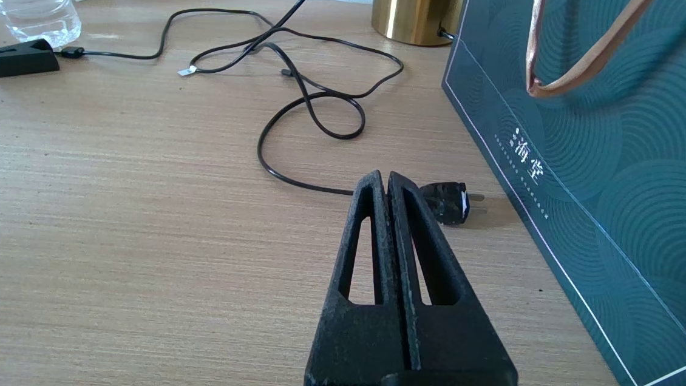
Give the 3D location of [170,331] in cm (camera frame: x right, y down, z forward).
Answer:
(-9.6, 7.7, 21.8)

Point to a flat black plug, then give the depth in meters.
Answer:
(448,201), 0.270 meters

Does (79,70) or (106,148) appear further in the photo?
(79,70)

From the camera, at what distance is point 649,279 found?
18.4 centimetres

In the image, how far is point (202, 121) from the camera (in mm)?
347

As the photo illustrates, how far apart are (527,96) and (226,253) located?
0.225 metres

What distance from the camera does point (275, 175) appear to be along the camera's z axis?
0.298 m

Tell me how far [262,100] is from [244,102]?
17 mm

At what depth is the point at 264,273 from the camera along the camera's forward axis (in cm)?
24.5

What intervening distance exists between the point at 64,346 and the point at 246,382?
0.335 feet

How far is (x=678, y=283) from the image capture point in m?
0.170

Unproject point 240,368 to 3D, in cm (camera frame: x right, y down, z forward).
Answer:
(-5.4, 9.2, 20.5)

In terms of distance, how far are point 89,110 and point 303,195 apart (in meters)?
0.221

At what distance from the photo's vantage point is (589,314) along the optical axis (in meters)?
0.225

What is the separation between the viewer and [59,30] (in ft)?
1.336

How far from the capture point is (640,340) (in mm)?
192

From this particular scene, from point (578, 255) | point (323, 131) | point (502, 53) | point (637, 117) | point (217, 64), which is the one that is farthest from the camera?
point (217, 64)

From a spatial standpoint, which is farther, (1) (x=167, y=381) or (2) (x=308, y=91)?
(2) (x=308, y=91)
